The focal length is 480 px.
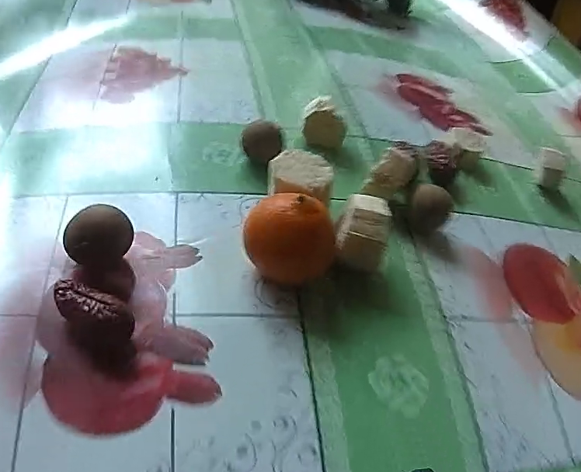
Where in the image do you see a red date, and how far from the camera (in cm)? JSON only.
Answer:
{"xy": [95, 313], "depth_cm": 14.5}

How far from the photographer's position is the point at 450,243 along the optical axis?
8.97 inches

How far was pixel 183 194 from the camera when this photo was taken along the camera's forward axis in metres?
0.213

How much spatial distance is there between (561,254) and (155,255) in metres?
0.222

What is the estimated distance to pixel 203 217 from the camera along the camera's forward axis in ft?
0.669

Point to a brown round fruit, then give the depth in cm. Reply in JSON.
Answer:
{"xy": [98, 232], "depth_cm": 16.2}

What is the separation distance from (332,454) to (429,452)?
36mm

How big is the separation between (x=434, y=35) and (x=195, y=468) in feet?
1.688

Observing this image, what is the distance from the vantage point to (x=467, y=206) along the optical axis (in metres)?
0.254

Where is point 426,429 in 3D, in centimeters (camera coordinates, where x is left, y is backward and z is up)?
(-4.9, -15.2, -6.4)

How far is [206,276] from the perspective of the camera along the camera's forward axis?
0.593ft

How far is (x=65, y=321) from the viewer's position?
0.154m

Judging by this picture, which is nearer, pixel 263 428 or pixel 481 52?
pixel 263 428

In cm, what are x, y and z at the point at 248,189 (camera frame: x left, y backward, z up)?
(1.9, -22.3, 2.2)

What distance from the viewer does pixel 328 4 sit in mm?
494

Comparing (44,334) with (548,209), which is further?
(548,209)

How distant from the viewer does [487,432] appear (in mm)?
156

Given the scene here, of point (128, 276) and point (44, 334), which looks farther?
point (128, 276)

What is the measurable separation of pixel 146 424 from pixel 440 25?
556 millimetres
